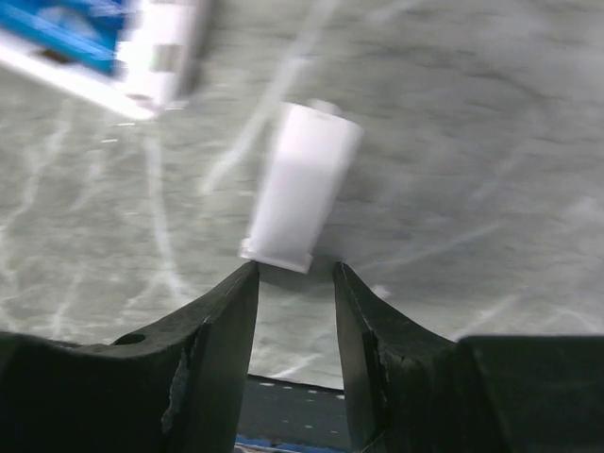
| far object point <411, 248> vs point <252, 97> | point <411, 248> |
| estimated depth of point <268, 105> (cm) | 11.4 |
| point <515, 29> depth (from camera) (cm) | 9.9 |
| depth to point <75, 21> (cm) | 8.6 |
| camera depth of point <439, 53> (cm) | 10.3 |
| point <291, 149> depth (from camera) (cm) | 12.1 |
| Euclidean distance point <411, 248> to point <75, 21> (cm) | 12.3 |
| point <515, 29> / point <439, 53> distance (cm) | 2.0 |
